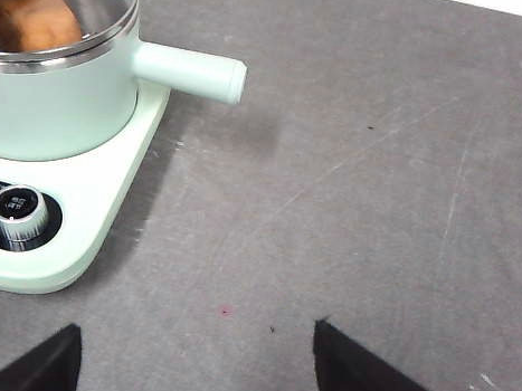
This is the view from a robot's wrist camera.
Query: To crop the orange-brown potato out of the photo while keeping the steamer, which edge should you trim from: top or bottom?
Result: Top
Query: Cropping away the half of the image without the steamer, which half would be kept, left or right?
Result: Left
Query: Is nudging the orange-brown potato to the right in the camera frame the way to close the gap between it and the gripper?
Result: Yes
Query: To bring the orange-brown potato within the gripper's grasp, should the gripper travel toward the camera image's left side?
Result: Yes
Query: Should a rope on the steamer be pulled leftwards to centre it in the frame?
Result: No
